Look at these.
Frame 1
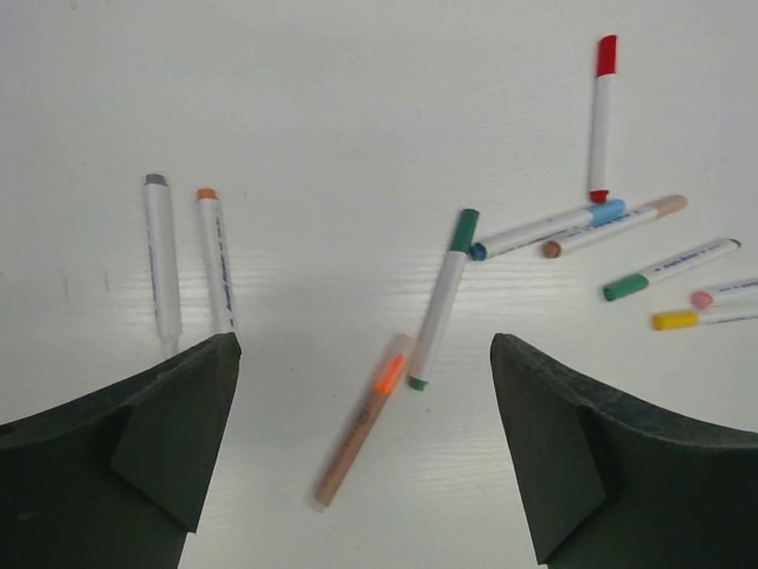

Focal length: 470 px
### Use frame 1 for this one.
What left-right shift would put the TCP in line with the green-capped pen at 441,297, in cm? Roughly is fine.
Right by 4 centimetres

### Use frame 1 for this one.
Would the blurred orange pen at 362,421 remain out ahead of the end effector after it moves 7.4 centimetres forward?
No

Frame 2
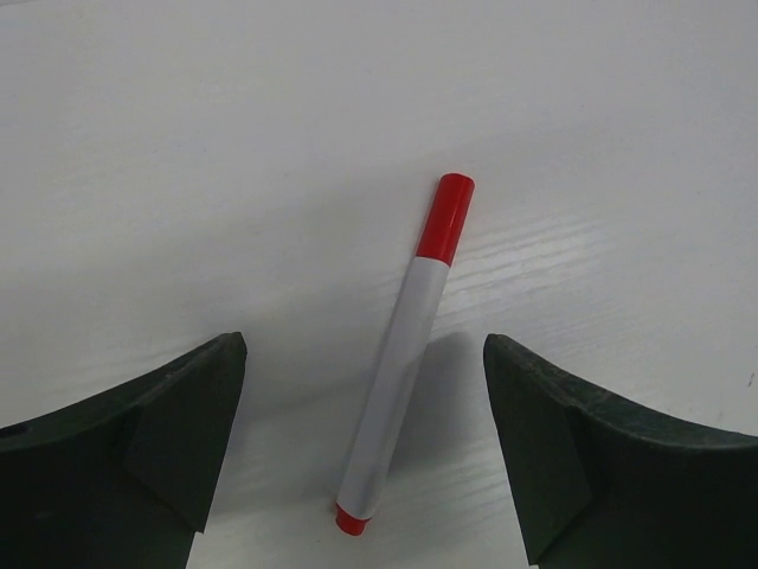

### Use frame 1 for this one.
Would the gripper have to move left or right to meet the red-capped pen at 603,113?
Right

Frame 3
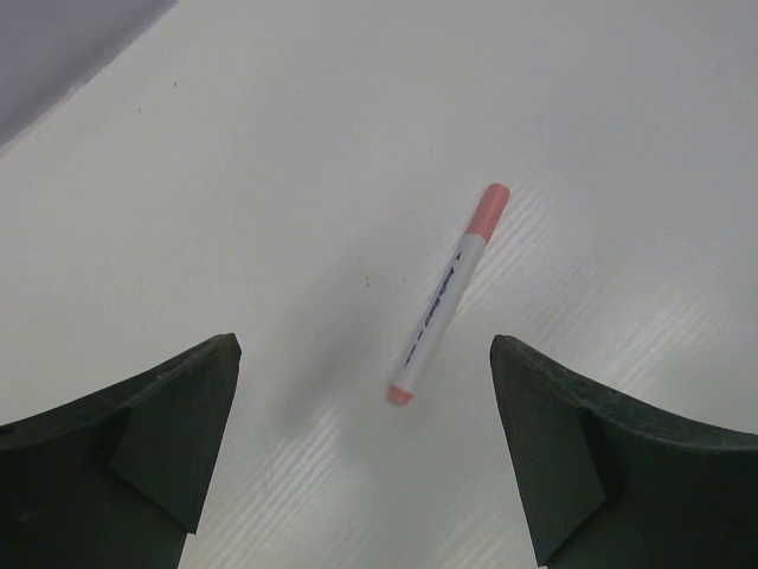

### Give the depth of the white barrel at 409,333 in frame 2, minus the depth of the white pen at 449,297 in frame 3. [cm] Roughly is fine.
-8 centimetres

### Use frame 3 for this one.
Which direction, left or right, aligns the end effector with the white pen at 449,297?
Right

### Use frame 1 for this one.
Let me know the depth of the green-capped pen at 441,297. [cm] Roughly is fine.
Roughly 30 centimetres

